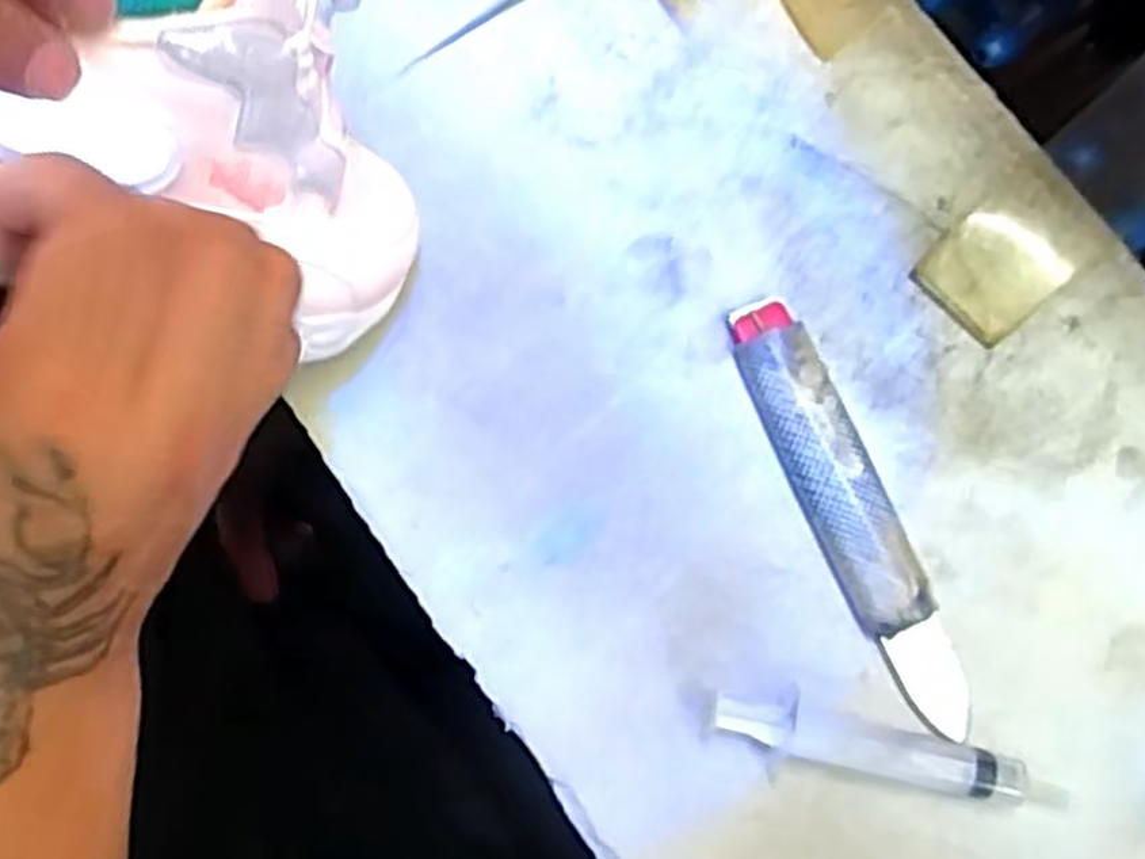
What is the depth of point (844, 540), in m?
0.36
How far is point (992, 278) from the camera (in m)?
0.40
